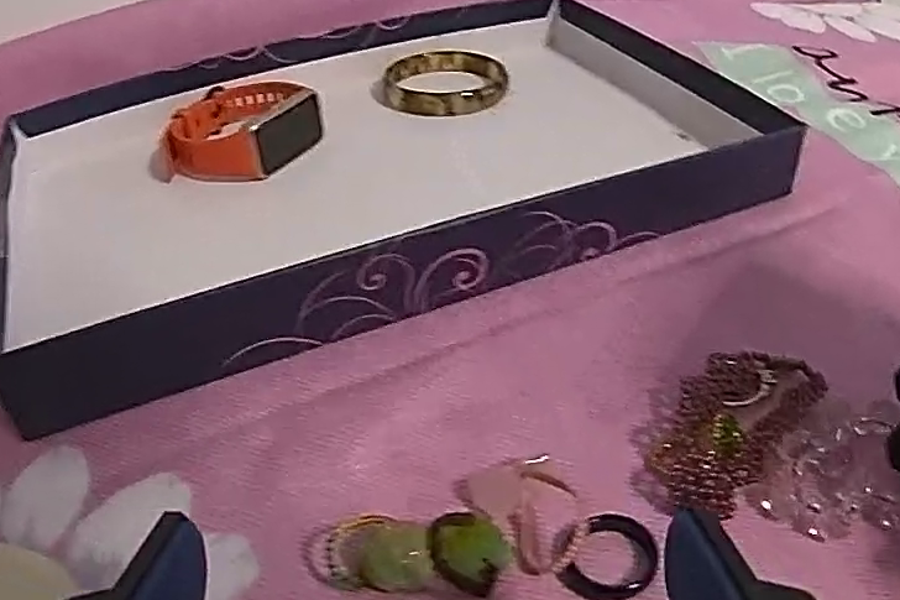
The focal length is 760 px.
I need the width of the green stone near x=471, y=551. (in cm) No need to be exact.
2
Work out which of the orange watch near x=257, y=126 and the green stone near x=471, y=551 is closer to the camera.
green stone
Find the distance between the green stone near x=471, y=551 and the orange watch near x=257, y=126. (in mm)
194
